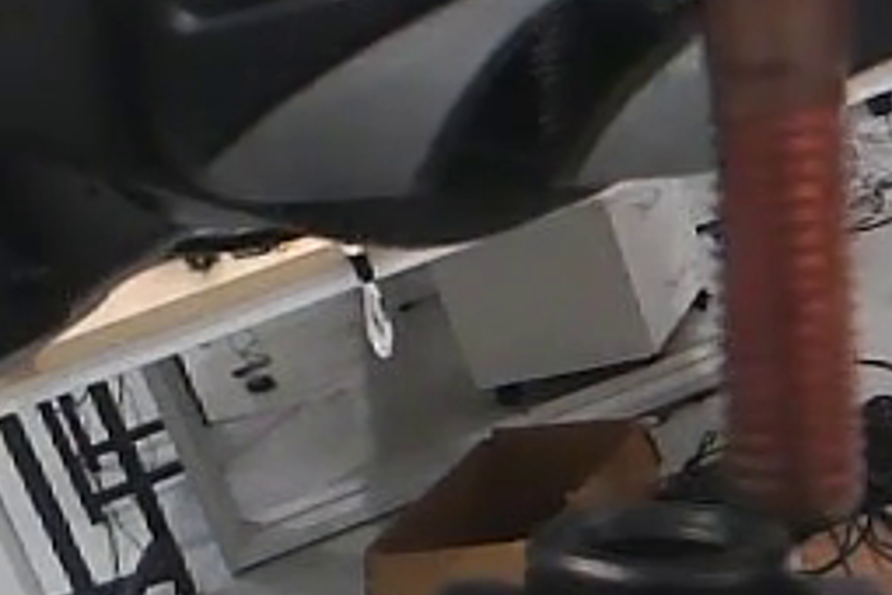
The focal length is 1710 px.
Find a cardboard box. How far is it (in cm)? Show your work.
Position in the image: (466, 530)
Edges: (368, 594), (637, 424)
Size in the image = √((637 − 368)² + (594 − 424)²) = 318 px
Real size ≈ 42.2 cm
Distance from the camera = focal length × real size / size in the image = 1710 × 42.2 / 318 = 226.9 cm
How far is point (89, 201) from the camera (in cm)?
23.4
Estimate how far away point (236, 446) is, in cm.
343.5
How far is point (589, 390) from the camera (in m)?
3.174
